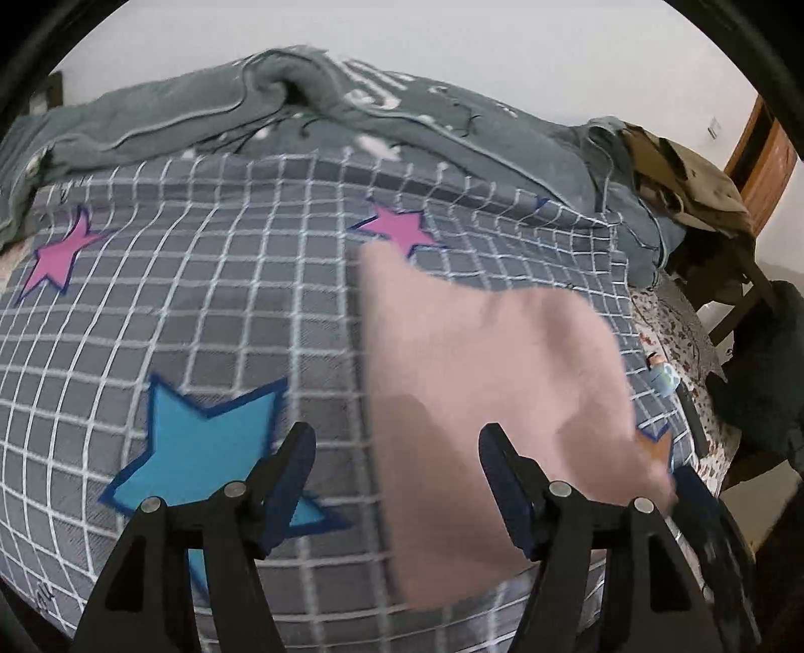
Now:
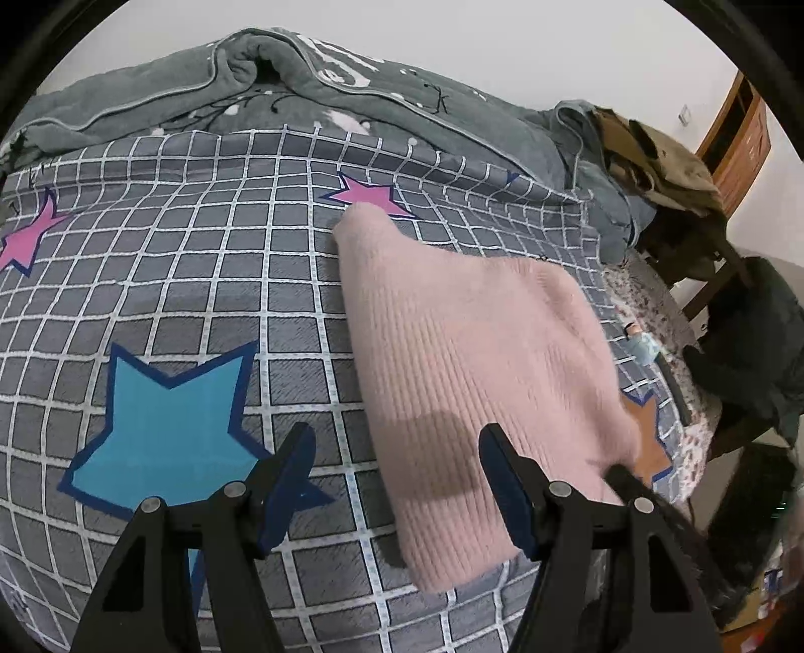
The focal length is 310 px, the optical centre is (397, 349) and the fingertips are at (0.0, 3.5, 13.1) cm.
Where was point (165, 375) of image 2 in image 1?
[202, 406]
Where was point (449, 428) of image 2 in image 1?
[458, 459]
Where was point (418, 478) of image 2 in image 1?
[423, 499]
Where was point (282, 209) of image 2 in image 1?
[312, 240]
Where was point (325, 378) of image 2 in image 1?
[351, 415]
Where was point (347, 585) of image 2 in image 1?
[356, 598]
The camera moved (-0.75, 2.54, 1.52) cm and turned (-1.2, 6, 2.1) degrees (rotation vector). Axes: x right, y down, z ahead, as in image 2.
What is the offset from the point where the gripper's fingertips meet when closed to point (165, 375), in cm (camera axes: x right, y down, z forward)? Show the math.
Same point in image 1: (202, 406)
Lens distortion: too large to triangulate
Depth by eye ≈ 15.4 cm
Right of the camera ≈ -14.6 cm
Down from the camera ≈ 1.7 cm
From the fingertips = (right, down, depth) − fingertips = (-14.6, 1.7, 15.4) − (0.0, 3.5, 13.1) = (-14.6, -1.8, 2.3) cm
Between the fingers? no
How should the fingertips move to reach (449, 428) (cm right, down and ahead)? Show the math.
Same point in image 1: (458, 459)
Lens distortion: too large to triangulate
Depth by eye ≈ 14.7 cm
Right of the camera ≈ 2.5 cm
Down from the camera ≈ 3.9 cm
From the fingertips = (right, down, depth) − fingertips = (2.5, 3.9, 14.7) − (0.0, 3.5, 13.1) = (2.5, 0.4, 1.6) cm
Between the fingers? maybe
